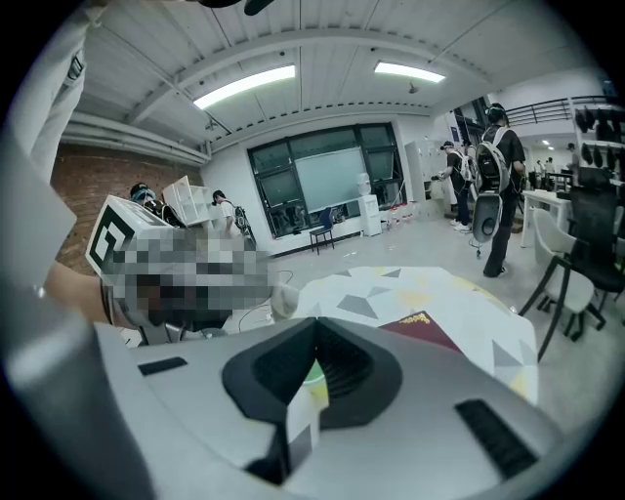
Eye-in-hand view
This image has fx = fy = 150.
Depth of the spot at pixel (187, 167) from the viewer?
About 2.24 meters from the camera.

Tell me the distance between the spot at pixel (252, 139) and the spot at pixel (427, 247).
Approximately 3.92 meters.

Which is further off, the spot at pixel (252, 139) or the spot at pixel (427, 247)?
The farther one is the spot at pixel (252, 139).

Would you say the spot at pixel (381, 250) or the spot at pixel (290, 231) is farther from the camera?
The spot at pixel (290, 231), by depth.

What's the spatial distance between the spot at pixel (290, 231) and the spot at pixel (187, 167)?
Straight line: 2.73 meters.

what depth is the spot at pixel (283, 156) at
Roughly 3.04 meters.

